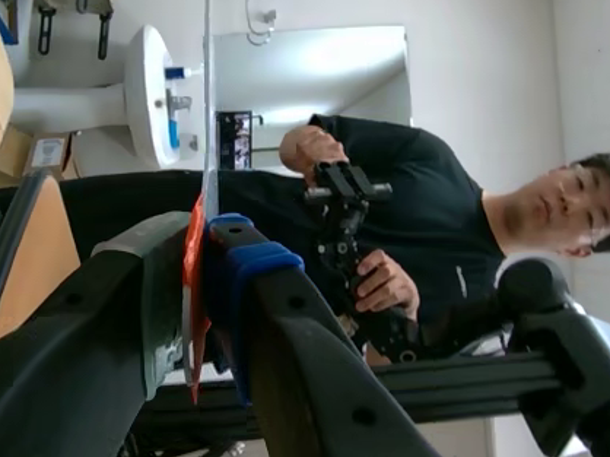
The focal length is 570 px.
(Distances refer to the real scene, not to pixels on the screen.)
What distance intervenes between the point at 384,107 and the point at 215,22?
2.767ft

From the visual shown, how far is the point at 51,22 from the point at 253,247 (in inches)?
95.82

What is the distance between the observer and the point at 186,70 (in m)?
2.246

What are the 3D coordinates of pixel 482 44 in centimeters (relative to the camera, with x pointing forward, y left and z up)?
(230.3, -69.7, 72.9)

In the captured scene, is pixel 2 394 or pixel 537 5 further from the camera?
pixel 537 5

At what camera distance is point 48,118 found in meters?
2.108

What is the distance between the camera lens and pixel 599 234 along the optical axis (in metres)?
1.013

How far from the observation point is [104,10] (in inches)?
80.84

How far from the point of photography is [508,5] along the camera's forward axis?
2.288m

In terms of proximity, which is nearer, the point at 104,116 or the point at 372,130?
the point at 372,130

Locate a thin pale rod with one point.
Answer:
(207, 92)

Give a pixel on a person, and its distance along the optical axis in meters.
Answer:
[406,202], 1.028 meters

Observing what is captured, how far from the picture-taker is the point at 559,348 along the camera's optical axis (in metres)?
0.734

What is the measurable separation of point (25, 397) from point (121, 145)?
2.347 metres

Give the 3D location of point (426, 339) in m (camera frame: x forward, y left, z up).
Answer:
(0.840, -0.173, -0.159)

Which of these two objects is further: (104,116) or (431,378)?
(104,116)

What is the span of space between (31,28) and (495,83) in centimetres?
186.2

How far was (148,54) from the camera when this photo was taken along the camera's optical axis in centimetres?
195.7

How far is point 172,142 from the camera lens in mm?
2237
